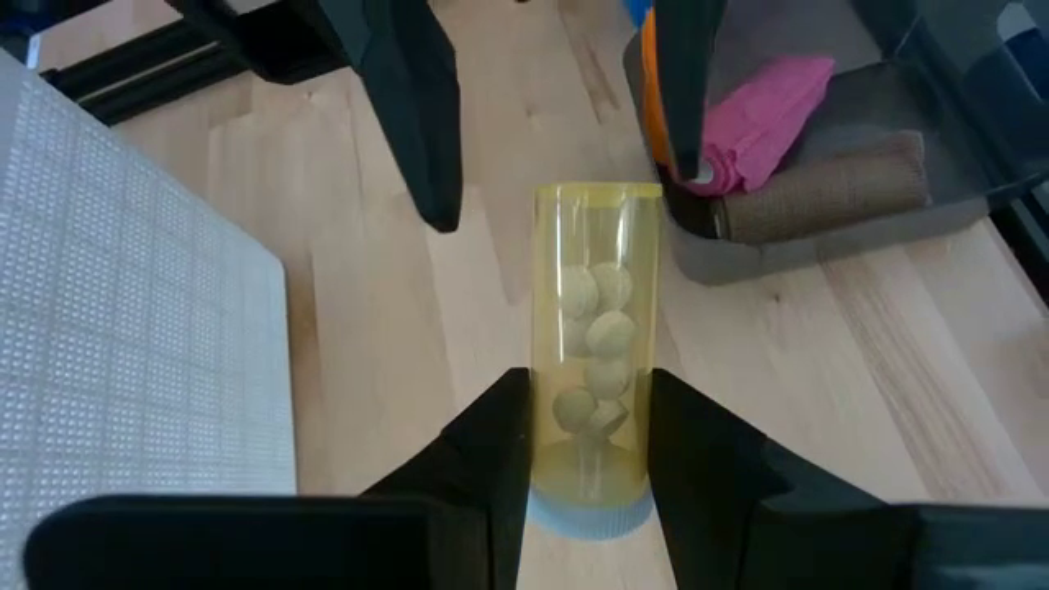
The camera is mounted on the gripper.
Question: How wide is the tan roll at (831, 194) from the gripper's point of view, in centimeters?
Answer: Around 3.8 centimeters.

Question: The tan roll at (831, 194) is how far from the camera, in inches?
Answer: Around 11.3 inches.

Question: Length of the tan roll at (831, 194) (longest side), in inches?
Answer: Around 4.3 inches.

